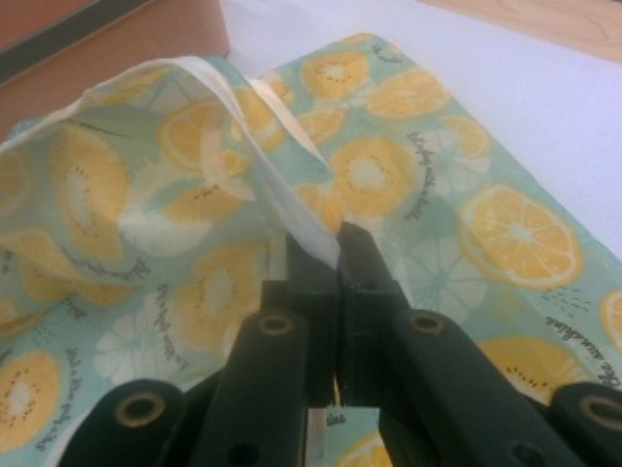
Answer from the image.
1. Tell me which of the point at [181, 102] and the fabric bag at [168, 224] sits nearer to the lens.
The point at [181, 102].
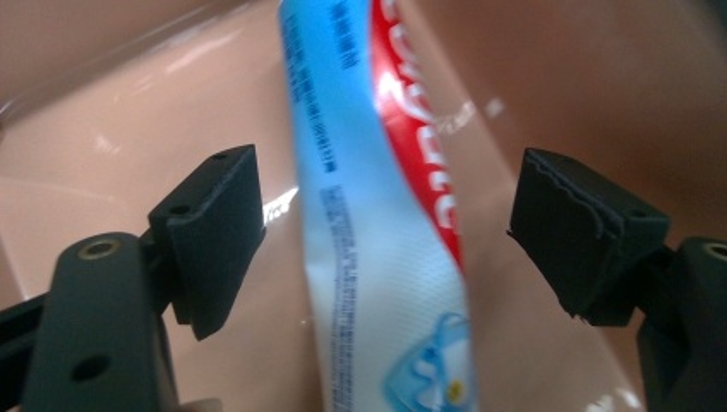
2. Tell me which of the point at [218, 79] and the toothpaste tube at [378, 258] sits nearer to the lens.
The toothpaste tube at [378, 258].
